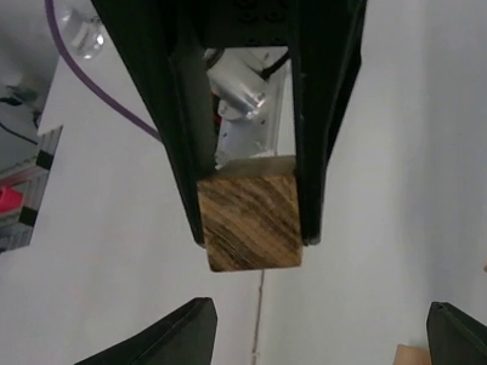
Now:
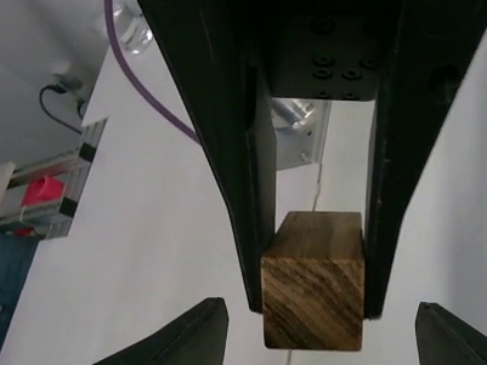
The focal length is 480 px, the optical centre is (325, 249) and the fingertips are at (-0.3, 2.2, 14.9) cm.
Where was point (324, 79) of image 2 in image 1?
[250, 23]
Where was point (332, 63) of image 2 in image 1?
[254, 5]
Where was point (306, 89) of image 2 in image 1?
[235, 37]
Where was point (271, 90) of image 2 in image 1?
[201, 41]
